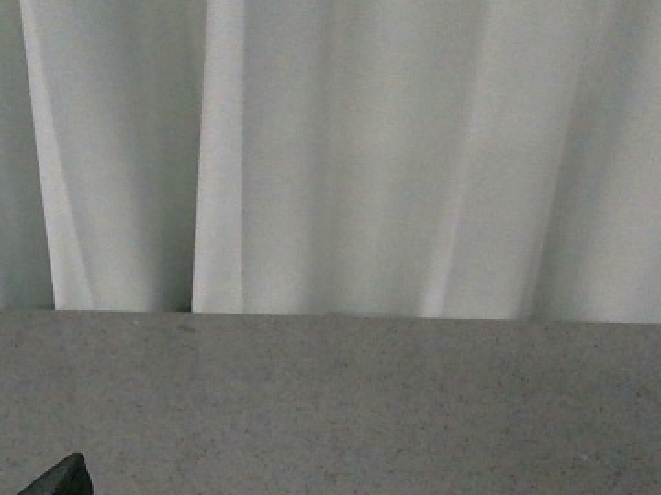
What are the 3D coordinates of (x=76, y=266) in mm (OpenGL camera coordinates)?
(-218, -17, -626)

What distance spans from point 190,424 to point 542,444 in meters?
0.25

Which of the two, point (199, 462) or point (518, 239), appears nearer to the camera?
point (199, 462)

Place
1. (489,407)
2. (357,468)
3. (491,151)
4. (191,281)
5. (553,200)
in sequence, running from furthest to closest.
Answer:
(191,281), (553,200), (491,151), (489,407), (357,468)

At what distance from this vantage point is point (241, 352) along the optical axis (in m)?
0.60

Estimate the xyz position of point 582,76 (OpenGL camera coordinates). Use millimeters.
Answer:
(192, 129, -574)

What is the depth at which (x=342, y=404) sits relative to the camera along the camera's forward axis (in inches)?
21.24

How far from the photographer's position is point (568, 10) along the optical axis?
1.767 feet

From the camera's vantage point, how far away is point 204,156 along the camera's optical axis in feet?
1.89

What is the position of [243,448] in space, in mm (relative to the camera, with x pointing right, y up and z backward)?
(-60, -138, -490)

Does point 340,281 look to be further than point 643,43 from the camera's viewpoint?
Yes

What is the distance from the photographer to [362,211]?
25.13 inches

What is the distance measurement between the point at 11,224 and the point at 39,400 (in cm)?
19.0

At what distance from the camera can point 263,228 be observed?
61.5cm

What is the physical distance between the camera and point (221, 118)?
55.5cm

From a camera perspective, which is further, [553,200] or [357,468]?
[553,200]

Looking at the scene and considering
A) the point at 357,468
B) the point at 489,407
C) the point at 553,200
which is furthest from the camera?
the point at 553,200

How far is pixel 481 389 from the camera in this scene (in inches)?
22.04

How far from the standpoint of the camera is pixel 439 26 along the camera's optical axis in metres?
0.56

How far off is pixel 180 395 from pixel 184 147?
20.8cm

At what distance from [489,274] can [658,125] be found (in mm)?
177

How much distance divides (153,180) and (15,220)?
139mm

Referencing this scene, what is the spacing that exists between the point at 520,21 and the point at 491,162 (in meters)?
0.11
